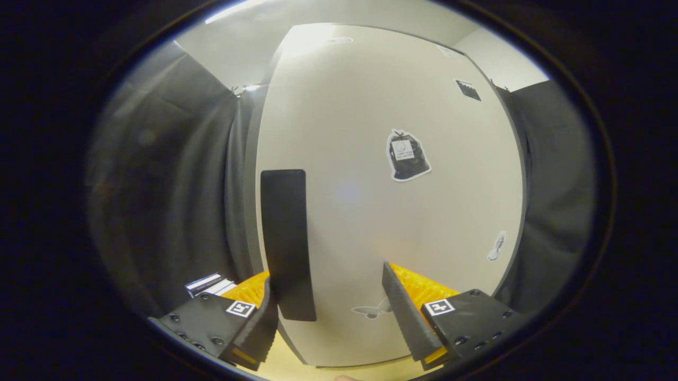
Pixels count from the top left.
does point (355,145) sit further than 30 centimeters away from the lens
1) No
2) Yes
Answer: 1
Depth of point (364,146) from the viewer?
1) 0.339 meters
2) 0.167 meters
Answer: 2
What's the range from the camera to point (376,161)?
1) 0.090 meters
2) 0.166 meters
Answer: 2
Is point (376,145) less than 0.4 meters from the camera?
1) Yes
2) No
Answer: 1
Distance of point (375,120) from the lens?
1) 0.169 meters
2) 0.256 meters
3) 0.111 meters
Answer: 1
